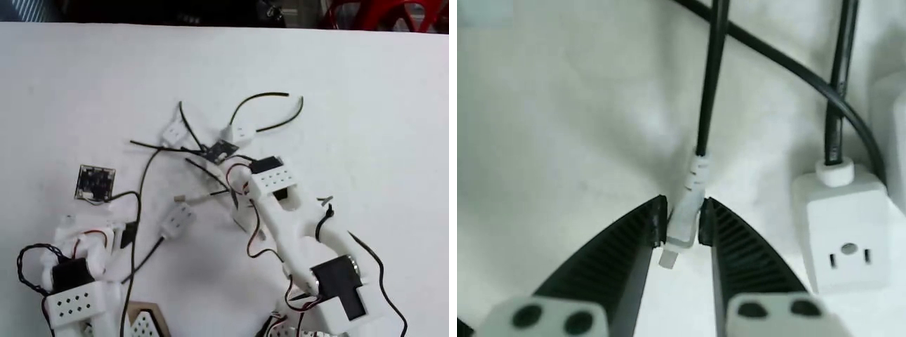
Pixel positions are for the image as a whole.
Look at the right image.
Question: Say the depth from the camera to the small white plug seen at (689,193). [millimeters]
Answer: 123 mm.

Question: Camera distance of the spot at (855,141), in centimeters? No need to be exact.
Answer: 12 cm.

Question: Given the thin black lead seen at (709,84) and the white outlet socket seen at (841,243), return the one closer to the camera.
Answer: The thin black lead.

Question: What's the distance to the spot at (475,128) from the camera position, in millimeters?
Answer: 123 mm.

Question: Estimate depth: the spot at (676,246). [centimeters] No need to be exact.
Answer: 13 cm.

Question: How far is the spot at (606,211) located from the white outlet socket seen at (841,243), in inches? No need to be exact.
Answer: 4 in.

